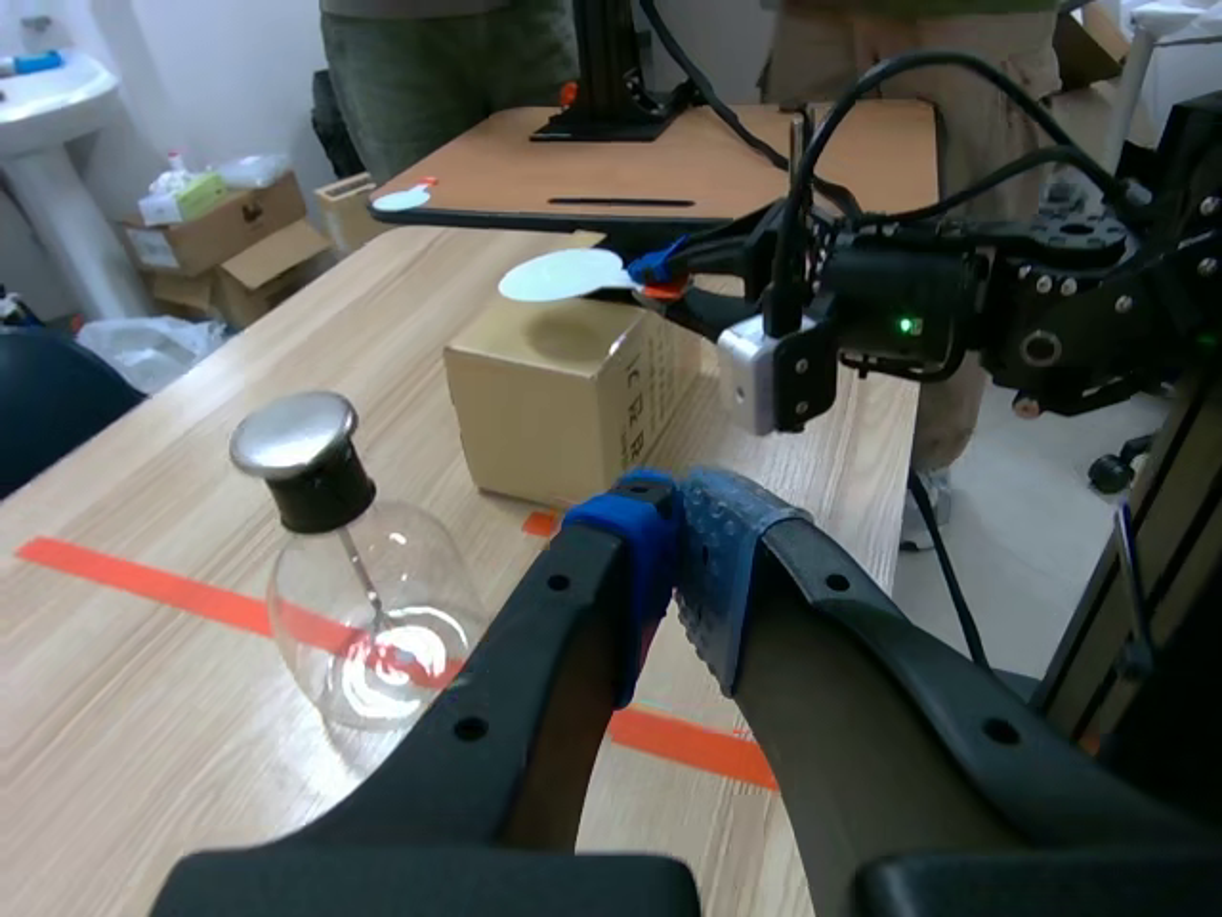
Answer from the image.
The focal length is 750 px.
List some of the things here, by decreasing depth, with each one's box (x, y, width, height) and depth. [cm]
white plastic bag: [216, 155, 74, 34], 208.1 cm
brown cardboard box: [145, 220, 185, 109], 204.8 cm
brown cardboard box: [120, 172, 186, 105], 203.7 cm
brown cardboard box: [315, 174, 78, 82], 184.9 cm
white plastic bag: [76, 317, 149, 77], 180.0 cm
white sink: [0, 50, 149, 269], 170.5 cm
black monitor stand: [531, 0, 168, 141], 105.9 cm
brown cardboard box: [445, 300, 254, 206], 41.5 cm
white paper disc: [498, 248, 138, 54], 39.8 cm
glass bottle: [231, 392, 256, 340], 32.3 cm

